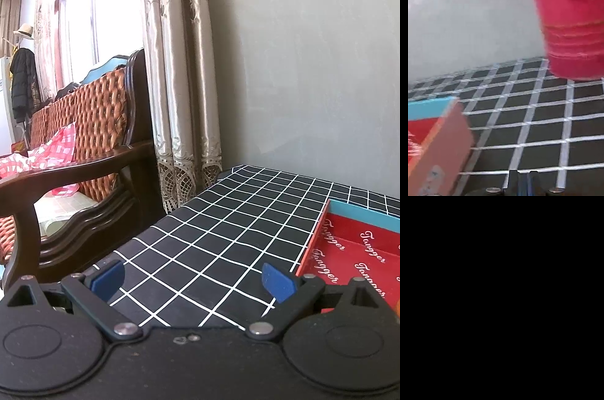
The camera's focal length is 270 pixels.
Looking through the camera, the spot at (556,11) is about 13 inches away.
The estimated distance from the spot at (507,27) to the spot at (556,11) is 7 inches.
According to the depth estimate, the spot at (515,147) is 11 inches from the camera.
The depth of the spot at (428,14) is 21 inches.
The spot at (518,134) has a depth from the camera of 11 inches.
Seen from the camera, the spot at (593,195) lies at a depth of 7 inches.
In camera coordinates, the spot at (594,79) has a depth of 14 inches.
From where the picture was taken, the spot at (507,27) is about 20 inches away.
